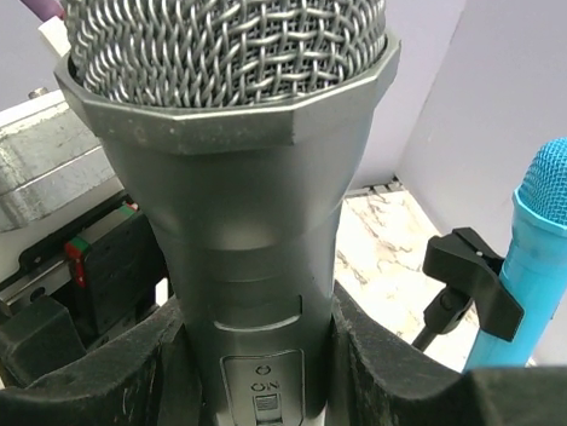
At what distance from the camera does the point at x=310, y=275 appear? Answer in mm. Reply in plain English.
The estimated depth of the point at x=310, y=275 from the camera is 87 mm.
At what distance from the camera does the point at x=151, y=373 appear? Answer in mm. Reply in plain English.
The estimated depth of the point at x=151, y=373 from the camera is 81 mm.
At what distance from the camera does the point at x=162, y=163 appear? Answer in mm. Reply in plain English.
The estimated depth of the point at x=162, y=163 from the camera is 63 mm.
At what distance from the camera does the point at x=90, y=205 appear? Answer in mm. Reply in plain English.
The estimated depth of the point at x=90, y=205 from the camera is 176 mm.
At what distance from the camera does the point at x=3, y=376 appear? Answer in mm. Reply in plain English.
The estimated depth of the point at x=3, y=376 from the camera is 147 mm.
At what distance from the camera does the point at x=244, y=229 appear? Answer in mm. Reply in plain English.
The estimated depth of the point at x=244, y=229 from the camera is 72 mm.
